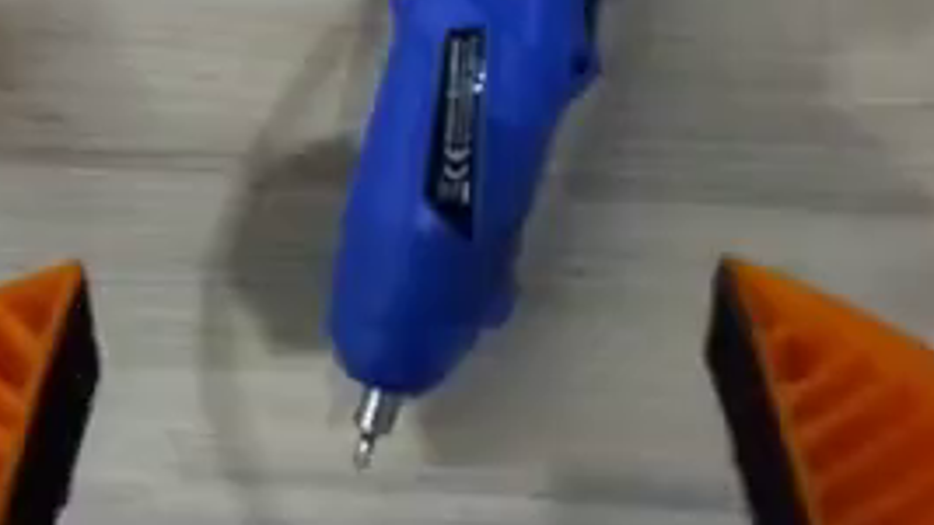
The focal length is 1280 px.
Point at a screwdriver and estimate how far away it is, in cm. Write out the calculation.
Position in the image: (484, 43)
Endpoints: (388, 13), (595, 62)
Size in pixels = sqrt((595 - 388)**2 + (62 - 13)**2) = 213 px
Actual size ~ 5.3 cm
Depth = focal length * actual size / size in pixels = 1280 * 5.3 / 213 = 31.8 cm
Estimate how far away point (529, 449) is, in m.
0.367
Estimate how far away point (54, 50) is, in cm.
35.8
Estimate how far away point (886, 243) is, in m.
0.353
